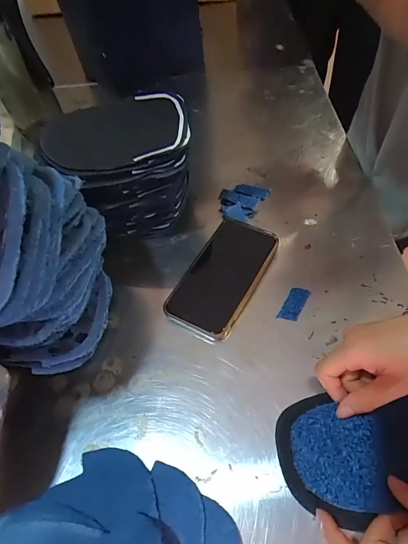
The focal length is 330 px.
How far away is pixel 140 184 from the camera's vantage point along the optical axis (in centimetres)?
36.9

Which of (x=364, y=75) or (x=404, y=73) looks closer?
(x=404, y=73)

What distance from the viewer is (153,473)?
0.273 m

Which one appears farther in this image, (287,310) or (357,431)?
(287,310)

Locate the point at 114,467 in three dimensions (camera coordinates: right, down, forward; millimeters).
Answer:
(-77, 172, 284)

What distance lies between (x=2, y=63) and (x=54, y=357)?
1.404 feet

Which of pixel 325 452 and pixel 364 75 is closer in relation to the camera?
pixel 325 452

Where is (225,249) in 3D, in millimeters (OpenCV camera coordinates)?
(36, -34, 540)

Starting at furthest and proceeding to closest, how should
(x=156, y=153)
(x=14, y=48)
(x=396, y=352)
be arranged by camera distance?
1. (x=14, y=48)
2. (x=156, y=153)
3. (x=396, y=352)

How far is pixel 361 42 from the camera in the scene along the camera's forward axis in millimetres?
455

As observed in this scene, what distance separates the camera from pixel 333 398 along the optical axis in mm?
281

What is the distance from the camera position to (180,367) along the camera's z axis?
0.472 metres

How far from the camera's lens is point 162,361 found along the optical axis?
0.466 meters

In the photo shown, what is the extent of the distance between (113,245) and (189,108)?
1.053ft

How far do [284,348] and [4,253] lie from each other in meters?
0.396

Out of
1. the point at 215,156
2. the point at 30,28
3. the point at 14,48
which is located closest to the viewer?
the point at 14,48

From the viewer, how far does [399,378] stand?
245mm

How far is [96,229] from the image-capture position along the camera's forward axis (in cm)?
32.8

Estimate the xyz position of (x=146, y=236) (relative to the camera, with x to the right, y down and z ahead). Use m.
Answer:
(-0.071, -0.043, 0.437)

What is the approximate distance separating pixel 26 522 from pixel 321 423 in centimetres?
25.2

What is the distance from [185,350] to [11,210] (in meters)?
0.311

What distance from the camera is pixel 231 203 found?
458mm

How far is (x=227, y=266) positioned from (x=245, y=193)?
13.3 cm
